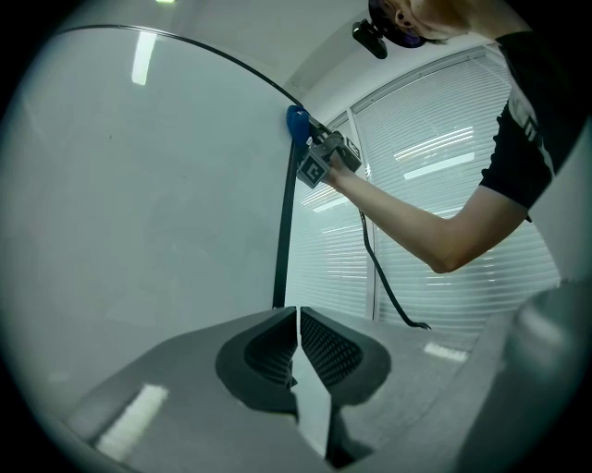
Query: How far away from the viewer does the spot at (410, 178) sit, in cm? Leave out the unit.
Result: 44.7
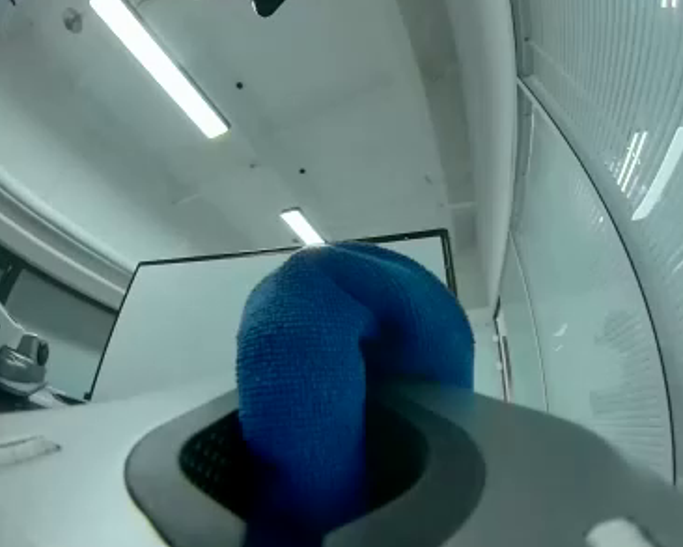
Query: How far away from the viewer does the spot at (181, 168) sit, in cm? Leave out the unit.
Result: 232.0
